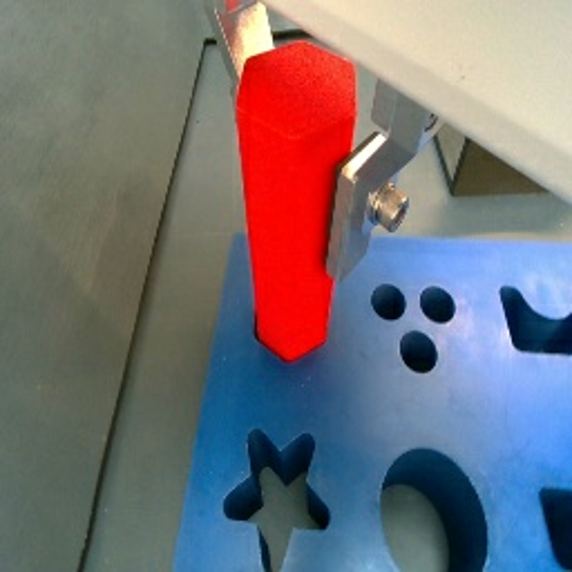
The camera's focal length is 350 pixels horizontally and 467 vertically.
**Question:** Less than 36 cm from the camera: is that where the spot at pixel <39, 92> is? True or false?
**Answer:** true

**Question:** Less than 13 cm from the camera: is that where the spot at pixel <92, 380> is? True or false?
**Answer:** false

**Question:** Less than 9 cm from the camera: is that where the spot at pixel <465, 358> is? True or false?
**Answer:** false

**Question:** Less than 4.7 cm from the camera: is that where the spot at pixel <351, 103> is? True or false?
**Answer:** false

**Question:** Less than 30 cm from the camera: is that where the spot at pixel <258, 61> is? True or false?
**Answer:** true

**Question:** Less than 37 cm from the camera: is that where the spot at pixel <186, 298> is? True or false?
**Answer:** true

